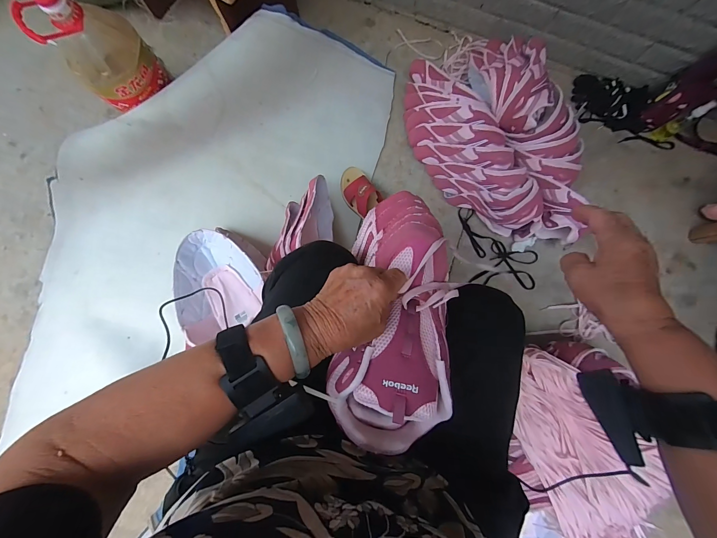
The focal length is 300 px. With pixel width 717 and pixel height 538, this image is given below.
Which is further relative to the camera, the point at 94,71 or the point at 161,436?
the point at 94,71

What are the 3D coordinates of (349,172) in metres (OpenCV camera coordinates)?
(-0.023, -0.258, 0.810)

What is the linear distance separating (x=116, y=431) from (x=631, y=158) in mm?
1164

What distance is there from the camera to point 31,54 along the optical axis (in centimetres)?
84.6

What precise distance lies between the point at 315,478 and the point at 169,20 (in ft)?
3.969

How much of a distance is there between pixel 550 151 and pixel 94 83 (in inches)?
39.62

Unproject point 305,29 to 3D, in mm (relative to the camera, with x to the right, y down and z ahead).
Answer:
(-124, -558, 706)

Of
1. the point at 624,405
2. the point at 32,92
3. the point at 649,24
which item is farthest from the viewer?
the point at 32,92

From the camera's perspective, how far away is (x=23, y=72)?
859mm

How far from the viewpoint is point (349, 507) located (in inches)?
8.87

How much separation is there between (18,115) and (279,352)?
3.967 feet

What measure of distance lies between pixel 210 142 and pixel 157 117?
11.5 cm

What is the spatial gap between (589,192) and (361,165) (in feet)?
2.155

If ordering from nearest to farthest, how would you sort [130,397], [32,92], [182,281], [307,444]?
1. [130,397]
2. [307,444]
3. [182,281]
4. [32,92]

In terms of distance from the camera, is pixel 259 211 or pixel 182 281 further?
pixel 259 211

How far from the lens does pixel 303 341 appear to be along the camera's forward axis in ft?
0.831

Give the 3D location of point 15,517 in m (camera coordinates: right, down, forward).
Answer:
(-0.172, 0.124, 0.151)

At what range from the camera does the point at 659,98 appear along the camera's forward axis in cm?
75.6

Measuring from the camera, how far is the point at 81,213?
0.766 m

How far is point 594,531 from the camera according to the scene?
0.569 meters

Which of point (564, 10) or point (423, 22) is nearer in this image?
point (564, 10)

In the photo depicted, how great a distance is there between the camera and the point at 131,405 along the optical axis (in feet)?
0.677

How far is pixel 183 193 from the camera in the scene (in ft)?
2.600
